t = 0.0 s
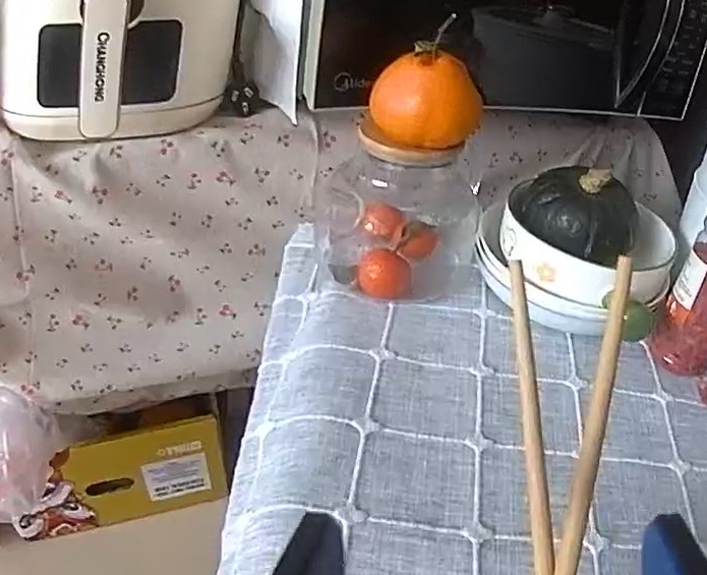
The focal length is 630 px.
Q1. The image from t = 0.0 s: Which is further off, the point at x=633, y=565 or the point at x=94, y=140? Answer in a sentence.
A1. That's the point at x=94, y=140.

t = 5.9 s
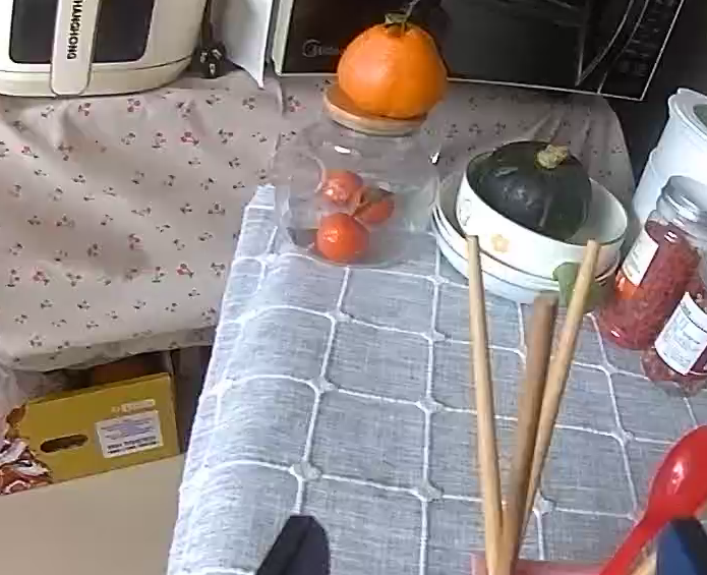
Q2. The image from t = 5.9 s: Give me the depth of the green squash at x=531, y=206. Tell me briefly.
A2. Roughly 48.4 centimeters.

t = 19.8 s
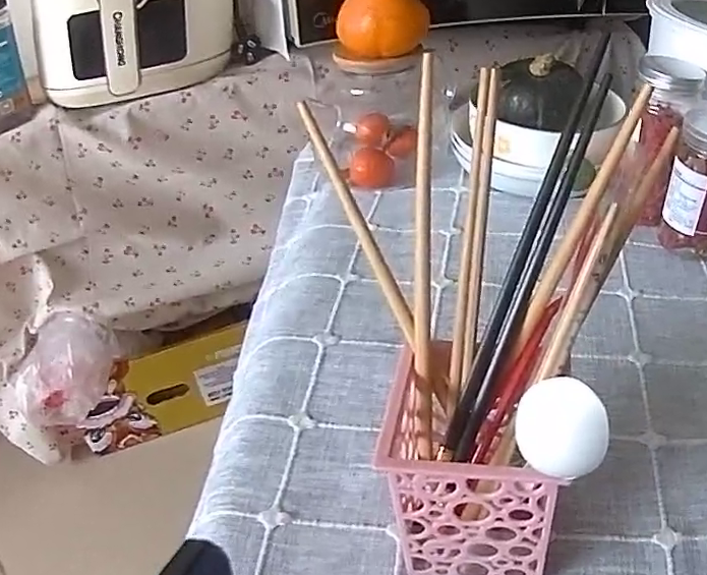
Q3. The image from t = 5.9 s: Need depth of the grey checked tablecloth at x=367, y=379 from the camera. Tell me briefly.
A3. Estimated at 42.0 centimeters.

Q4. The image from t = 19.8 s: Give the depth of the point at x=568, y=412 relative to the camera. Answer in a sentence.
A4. The camera is 18.4 centimeters from the point at x=568, y=412.

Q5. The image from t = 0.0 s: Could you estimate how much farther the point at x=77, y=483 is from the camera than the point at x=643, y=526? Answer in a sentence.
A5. The gap is 27.2 centimeters.

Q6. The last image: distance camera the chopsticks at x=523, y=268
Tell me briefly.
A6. Maybe 25.6 centimeters.

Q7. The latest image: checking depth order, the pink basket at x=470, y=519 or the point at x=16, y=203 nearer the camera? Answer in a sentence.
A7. The pink basket at x=470, y=519 sits closer.

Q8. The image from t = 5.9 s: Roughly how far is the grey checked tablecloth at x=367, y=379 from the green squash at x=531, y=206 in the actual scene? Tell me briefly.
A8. ~19.4 centimeters

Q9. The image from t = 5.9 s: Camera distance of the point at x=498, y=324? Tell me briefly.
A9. 48.7 centimeters from the camera.

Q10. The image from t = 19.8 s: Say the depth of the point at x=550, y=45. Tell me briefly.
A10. 72.2 centimeters, roughly.

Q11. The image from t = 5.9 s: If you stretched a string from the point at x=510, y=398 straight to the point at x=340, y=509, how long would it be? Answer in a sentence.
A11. The distance is about 15.5 centimeters.

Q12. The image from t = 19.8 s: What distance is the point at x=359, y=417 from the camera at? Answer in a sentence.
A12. The camera is 37.8 centimeters from the point at x=359, y=417.

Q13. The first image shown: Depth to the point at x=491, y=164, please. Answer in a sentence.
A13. It's about 65.4 centimeters away.

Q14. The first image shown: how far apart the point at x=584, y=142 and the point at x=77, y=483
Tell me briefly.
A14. ~68.1 centimeters

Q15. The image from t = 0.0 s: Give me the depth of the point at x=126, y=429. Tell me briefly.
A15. Approximately 62.5 centimeters.

